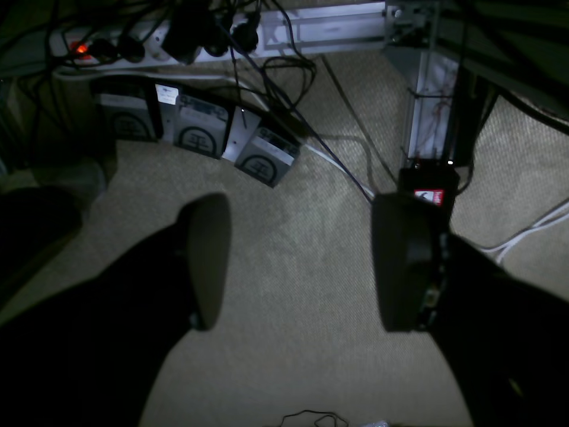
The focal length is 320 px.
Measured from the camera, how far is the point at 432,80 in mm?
522

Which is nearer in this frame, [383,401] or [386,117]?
[386,117]

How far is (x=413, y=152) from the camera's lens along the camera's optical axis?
0.602 metres

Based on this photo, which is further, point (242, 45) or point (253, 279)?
point (253, 279)

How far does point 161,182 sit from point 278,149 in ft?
0.951

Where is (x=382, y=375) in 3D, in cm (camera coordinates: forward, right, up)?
(99.0, 31.0, -51.0)

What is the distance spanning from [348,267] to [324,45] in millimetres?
491

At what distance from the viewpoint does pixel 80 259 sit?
3.001 ft

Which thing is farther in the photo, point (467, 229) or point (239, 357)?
point (239, 357)

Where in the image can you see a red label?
[429, 193]

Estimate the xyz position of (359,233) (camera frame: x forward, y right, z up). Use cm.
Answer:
(72.6, 17.2, -4.5)

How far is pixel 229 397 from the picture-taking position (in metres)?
1.188

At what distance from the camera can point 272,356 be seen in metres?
1.017

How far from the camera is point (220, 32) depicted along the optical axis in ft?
1.591

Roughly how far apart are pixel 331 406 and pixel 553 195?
96.2 centimetres

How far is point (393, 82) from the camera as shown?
0.563 meters

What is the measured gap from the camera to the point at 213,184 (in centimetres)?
72.1

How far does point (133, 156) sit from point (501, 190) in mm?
796
